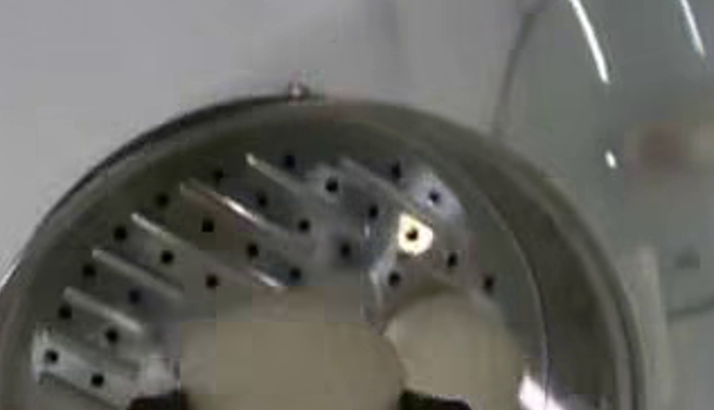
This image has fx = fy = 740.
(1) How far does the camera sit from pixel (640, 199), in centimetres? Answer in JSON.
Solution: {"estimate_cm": 57.8}
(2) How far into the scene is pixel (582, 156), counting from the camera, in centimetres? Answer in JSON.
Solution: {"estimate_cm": 55.9}
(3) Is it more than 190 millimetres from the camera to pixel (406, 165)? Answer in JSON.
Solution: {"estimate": true}
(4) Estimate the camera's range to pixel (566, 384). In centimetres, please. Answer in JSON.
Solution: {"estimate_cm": 37.8}
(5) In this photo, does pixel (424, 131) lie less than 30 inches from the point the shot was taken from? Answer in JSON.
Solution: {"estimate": true}
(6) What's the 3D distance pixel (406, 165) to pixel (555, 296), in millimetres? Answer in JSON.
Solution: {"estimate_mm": 96}
